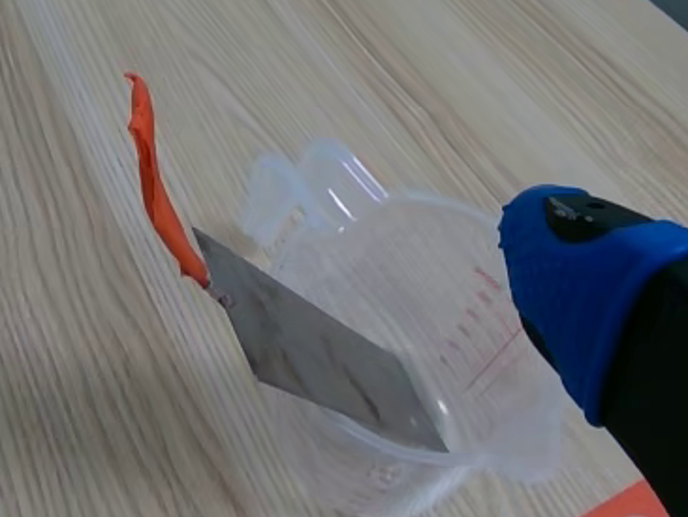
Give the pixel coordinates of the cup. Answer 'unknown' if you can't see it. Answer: (420, 356)
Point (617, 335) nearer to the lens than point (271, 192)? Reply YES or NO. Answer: YES.
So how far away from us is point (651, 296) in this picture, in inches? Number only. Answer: 3.5
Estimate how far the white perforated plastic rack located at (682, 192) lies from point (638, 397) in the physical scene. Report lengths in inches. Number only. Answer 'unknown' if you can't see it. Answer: unknown
